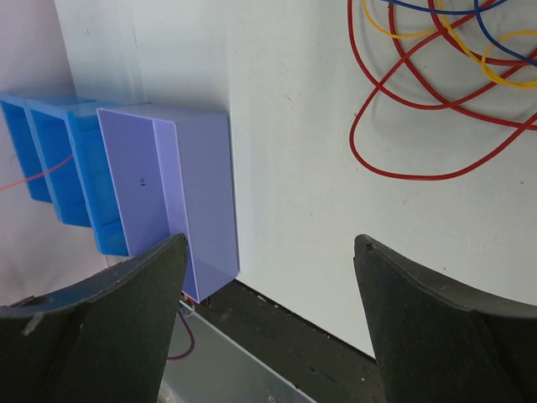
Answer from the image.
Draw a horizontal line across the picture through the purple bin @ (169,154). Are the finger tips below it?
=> yes
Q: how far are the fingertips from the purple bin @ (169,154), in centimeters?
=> 36.4 cm
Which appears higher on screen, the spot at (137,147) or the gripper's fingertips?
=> the spot at (137,147)
